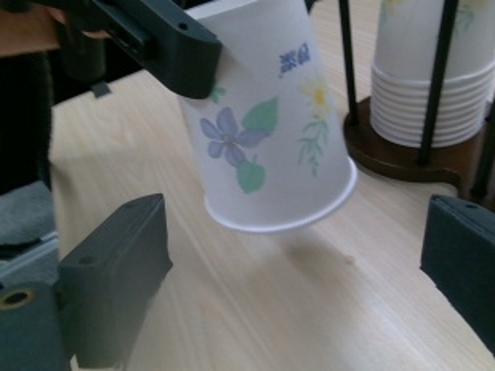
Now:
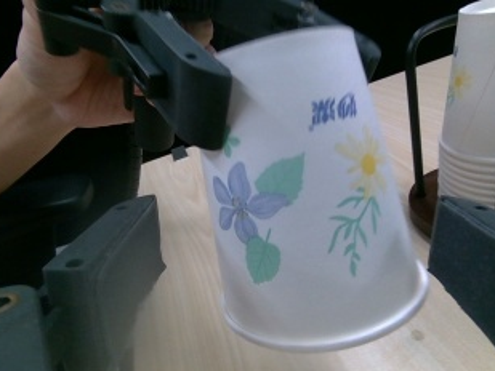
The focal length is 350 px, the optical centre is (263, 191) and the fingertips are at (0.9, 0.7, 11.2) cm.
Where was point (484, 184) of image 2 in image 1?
[413, 108]
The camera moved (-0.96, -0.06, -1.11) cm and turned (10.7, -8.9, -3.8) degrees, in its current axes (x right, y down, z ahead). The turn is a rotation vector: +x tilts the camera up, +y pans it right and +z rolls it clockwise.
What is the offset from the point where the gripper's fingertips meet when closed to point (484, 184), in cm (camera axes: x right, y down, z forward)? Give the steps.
Match in image 1: (413, 108)
Lens distortion: small
Without the rotation = (413, 108) rotated by (-10.7, 8.9, 3.8) degrees = (481, 183)
Shift in x = 481 - 484 = -3 px, too small to triangulate
Depth by eye ≈ 20.9 cm
Right of the camera = (x - centre x) × depth / focal length = (484 - 263) × 20.9 / 350 = 13.2 cm
Down from the camera = (y - centre y) × depth / focal length = (184 - 191) × 20.9 / 350 = -0.4 cm
Offset = (right, down, depth) - fingertips = (13.2, -0.4, 20.9) - (0.9, 0.7, 11.2) = (12.3, -1.1, 9.7) cm
Between the fingers? no
